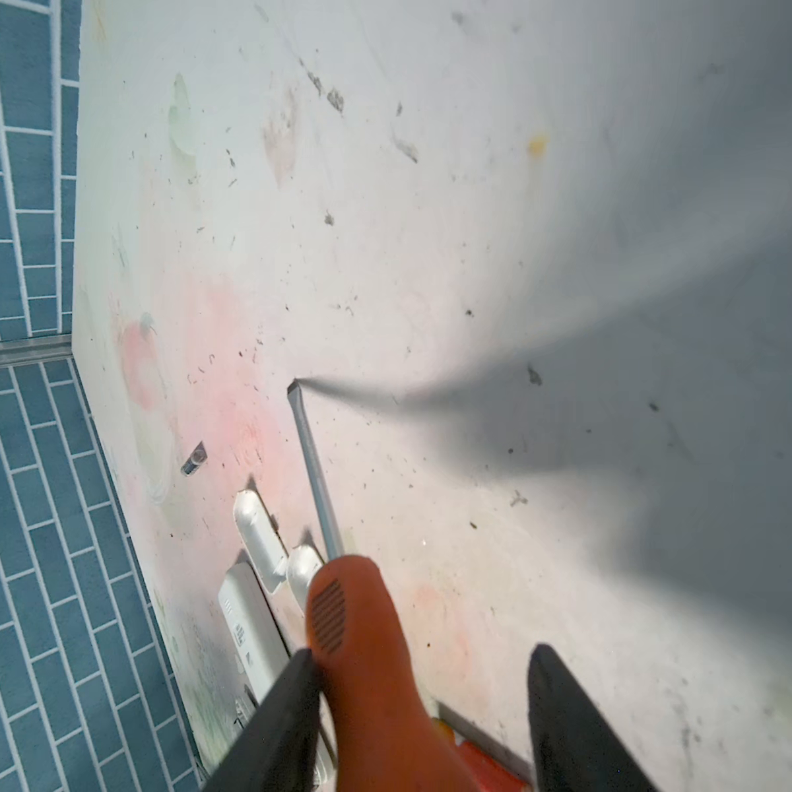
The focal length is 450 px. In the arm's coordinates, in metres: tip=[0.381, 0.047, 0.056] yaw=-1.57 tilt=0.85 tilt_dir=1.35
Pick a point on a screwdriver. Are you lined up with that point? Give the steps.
Screwdriver: at (363, 644)
Where the gripper would land, going straight down: (530, 578)
Error right in the image ≈ -0.002 m
Error up in the image ≈ 0.012 m (as if seen from straight overhead; perspective puts the point's pixel below the landing spot)
Image right, in the arm's axes = (cos(yaw), sin(yaw)) = (cos(-1.57), sin(-1.57)) = (0.001, -1.000)
Image up, in the arm's axes = (-sin(yaw), cos(yaw)) = (1.000, 0.001)
Move = error right × image right + error up × image up = -0.002 × (0.001, -1.000) + 0.012 × (1.000, 0.001) = (0.012, 0.002) m
New position = tip + move = (0.381, 0.047) + (0.012, 0.002) = (0.393, 0.049) m
Length of the move = √(0.012² + 0.002²) = 0.012 m
Lined up (within 0.02 m)? 0.012 < 0.02, so yes
